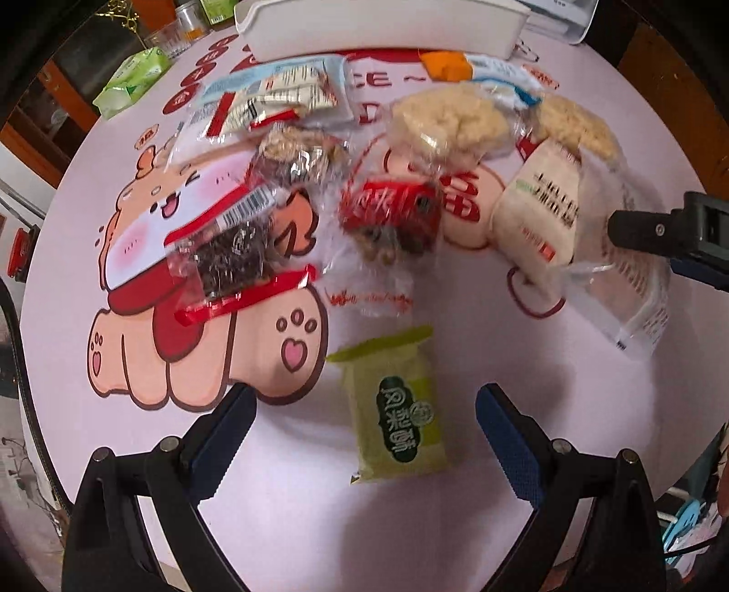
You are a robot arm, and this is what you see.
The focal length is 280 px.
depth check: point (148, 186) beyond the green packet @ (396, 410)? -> yep
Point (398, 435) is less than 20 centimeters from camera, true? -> yep
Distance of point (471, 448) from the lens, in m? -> 0.119 meters
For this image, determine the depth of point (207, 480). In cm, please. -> 6.4 centimeters
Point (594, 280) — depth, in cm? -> 11.2 centimeters
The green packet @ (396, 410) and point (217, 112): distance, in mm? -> 208 millimeters
